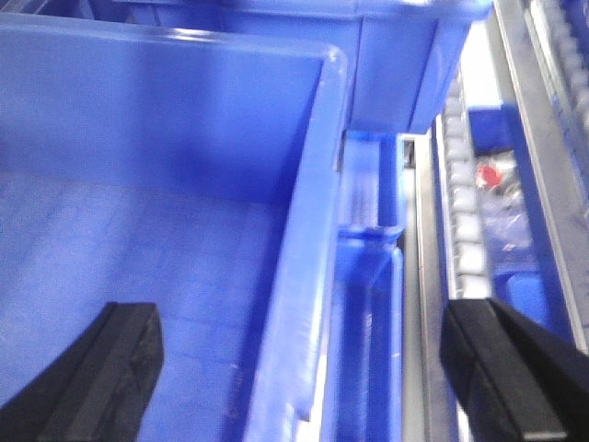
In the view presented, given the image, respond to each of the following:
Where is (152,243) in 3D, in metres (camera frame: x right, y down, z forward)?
(-0.127, 0.034, 0.409)

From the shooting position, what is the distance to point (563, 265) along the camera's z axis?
1.340 feet

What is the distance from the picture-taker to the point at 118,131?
39.6 centimetres

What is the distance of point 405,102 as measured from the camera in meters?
0.491

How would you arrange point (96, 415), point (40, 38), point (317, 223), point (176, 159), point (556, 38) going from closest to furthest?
1. point (96, 415)
2. point (317, 223)
3. point (40, 38)
4. point (176, 159)
5. point (556, 38)

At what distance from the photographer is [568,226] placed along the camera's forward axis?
1.414ft

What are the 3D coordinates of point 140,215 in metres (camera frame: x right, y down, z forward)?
(-0.144, 0.008, 0.427)

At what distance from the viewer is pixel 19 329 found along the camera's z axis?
35.8 centimetres

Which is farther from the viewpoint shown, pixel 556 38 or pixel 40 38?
pixel 556 38

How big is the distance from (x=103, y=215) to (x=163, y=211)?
0.179ft

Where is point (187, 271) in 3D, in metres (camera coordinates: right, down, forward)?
(-0.092, 0.056, 0.393)

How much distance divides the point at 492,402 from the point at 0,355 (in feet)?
1.229

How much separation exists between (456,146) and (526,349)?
1.540 ft

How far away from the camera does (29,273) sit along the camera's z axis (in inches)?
15.32

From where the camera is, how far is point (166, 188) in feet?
1.454

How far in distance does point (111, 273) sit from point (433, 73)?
353 millimetres

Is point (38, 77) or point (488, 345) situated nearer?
point (488, 345)

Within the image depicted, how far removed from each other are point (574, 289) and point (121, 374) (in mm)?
411

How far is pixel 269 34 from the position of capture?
42.1 centimetres

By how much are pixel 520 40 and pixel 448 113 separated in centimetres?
19.2

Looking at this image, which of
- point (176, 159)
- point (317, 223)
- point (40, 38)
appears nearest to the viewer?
point (317, 223)

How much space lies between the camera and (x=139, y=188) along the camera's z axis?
17.55 inches

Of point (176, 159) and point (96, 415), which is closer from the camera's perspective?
point (96, 415)
